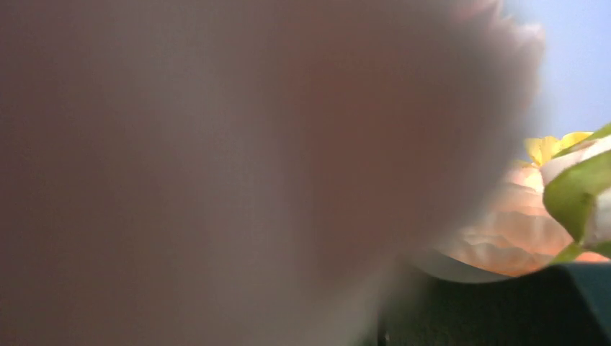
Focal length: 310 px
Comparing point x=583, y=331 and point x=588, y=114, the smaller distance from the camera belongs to point x=583, y=331.
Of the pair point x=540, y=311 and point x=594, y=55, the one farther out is point x=594, y=55.
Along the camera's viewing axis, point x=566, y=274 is 33 mm out.
